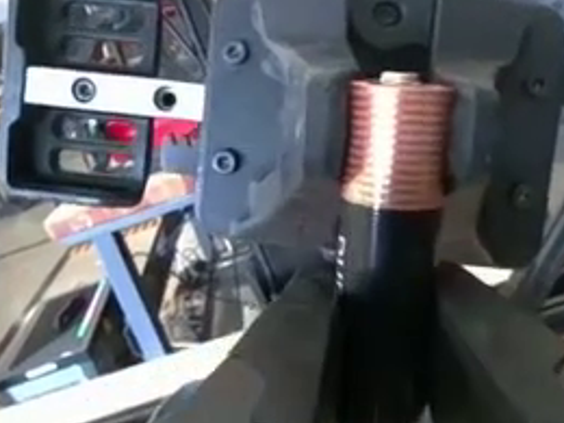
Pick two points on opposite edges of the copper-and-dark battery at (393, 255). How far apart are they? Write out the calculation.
Actual size ≈ 1.3 cm
Edge pixels: (338, 251), (433, 259)
Size in pixels = √((433 - 338)² + (259 - 251)²) = 95 px
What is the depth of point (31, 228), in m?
5.322
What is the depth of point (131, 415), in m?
0.602
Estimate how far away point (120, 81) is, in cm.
17.0
